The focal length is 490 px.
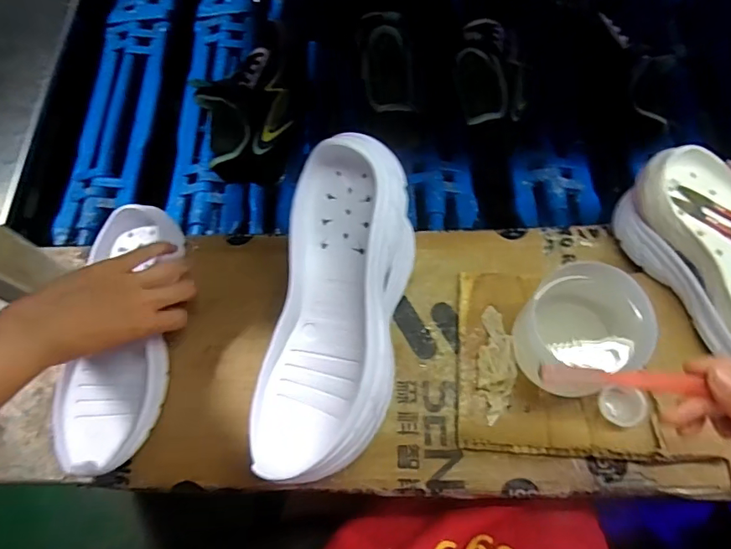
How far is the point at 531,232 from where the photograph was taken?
50.4 centimetres

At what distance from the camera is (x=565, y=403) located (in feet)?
1.412

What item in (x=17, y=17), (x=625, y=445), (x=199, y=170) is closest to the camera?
(x=625, y=445)

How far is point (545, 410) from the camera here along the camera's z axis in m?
0.430

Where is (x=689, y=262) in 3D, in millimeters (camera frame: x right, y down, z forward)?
(286, -10, 431)

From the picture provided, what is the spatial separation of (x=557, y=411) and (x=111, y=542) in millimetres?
1277

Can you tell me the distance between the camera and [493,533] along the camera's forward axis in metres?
0.462

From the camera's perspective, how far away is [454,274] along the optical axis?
488 mm

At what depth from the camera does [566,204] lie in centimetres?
55.7

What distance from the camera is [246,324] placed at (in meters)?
0.493

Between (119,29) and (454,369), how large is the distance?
2.269 feet

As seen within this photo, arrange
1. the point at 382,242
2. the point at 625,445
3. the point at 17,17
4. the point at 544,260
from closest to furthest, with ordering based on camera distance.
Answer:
the point at 382,242 → the point at 625,445 → the point at 544,260 → the point at 17,17

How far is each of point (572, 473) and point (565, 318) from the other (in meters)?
0.130

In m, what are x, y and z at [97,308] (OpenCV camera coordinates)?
(-0.206, 0.026, 0.381)

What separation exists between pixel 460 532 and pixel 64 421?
1.236ft

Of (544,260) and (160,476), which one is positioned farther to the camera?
(544,260)

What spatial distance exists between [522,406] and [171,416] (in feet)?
1.035

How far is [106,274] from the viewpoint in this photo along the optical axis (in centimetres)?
39.8

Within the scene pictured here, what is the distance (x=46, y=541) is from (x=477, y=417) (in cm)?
127.4

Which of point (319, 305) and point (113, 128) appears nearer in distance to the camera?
point (319, 305)

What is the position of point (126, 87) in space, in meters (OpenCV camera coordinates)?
(-0.332, -0.260, 0.680)

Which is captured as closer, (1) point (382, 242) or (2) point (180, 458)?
(1) point (382, 242)

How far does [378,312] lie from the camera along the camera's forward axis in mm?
353
